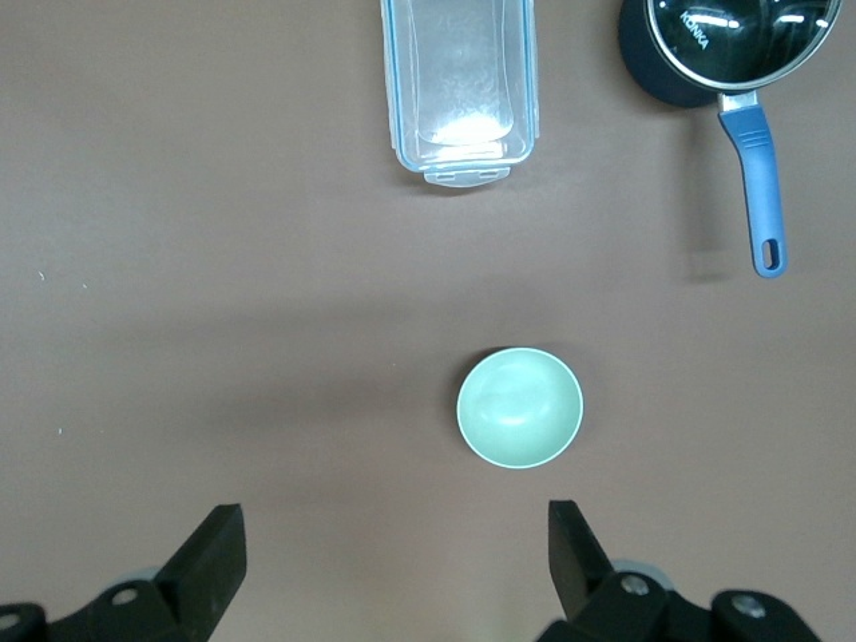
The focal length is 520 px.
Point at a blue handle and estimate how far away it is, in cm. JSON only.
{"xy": [746, 127], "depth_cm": 48.0}
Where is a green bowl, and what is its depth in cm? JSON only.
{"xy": [522, 395], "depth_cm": 59.8}
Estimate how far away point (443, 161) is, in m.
0.503
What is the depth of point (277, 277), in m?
0.578
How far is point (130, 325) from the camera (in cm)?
58.8
